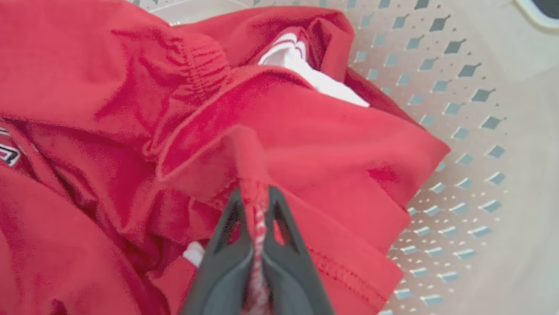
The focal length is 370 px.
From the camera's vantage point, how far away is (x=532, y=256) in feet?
0.42

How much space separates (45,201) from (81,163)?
0.02 metres

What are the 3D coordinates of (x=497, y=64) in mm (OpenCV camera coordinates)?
(89, -38, 161)

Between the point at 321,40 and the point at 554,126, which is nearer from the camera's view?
the point at 554,126

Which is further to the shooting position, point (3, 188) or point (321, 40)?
point (321, 40)

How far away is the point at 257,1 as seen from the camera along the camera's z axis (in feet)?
0.72

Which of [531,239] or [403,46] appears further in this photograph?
[403,46]

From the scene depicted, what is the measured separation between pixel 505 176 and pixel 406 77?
0.211ft

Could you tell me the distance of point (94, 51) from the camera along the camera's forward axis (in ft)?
0.51

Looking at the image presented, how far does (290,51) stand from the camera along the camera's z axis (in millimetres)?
167

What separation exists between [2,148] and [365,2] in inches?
6.95

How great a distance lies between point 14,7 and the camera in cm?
14.9

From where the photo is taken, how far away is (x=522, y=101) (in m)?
0.16

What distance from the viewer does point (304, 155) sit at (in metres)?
0.14

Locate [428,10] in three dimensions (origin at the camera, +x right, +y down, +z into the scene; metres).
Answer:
(0.065, -0.064, 0.172)

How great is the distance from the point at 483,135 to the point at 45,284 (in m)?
0.19

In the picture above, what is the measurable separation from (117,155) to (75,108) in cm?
2.5

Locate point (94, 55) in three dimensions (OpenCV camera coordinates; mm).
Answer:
(-80, -44, 155)

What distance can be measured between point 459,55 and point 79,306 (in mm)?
184

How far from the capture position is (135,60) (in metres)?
0.16

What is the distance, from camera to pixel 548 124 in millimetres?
149
